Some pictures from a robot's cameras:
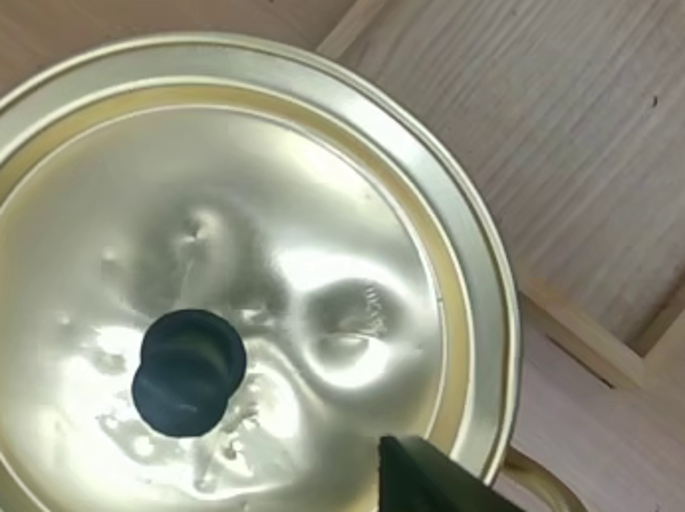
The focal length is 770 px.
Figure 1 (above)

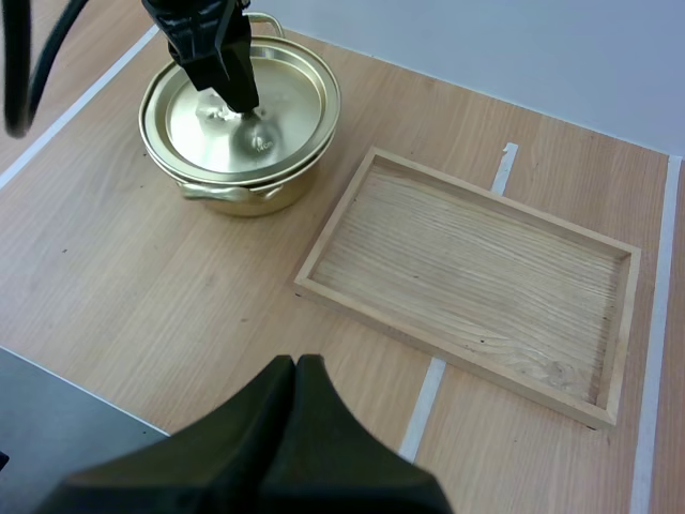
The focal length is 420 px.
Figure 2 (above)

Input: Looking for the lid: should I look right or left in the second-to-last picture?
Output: left
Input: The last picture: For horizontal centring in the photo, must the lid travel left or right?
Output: right
